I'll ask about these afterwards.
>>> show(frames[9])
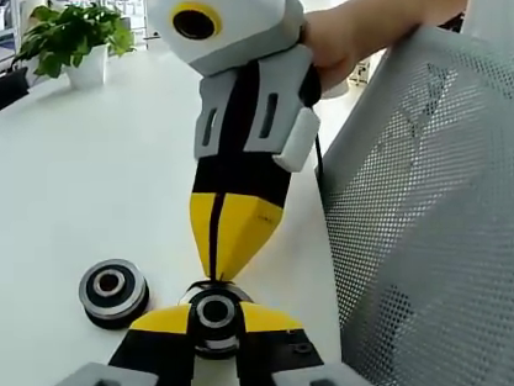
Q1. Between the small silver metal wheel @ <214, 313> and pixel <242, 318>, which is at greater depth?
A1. the small silver metal wheel @ <214, 313>

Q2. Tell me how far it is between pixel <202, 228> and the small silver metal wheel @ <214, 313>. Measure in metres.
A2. roughly 0.046 m

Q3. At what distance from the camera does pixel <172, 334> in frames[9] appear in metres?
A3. roughly 0.080 m

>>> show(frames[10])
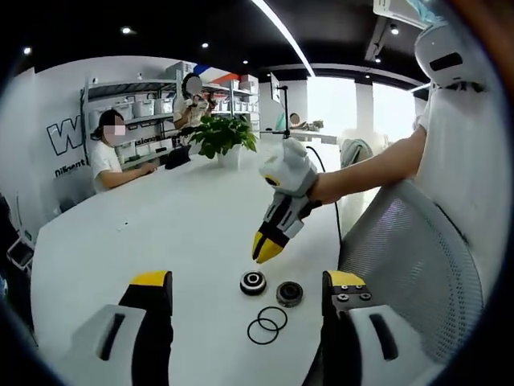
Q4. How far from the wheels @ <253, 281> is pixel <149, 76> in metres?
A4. roughly 3.480 m

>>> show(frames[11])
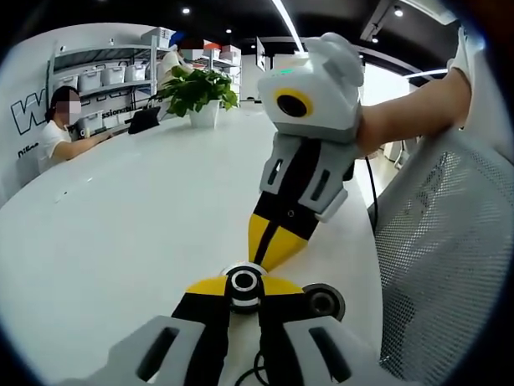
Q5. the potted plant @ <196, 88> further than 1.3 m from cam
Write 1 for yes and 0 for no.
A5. 0

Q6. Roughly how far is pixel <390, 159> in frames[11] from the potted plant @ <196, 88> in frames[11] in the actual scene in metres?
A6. roughly 4.413 m

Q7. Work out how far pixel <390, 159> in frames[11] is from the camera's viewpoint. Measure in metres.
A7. roughly 3.321 m

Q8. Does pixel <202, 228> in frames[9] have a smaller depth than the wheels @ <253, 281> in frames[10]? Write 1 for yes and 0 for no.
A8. 1

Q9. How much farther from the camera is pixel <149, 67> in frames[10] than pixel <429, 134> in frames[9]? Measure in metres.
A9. 1.821 m

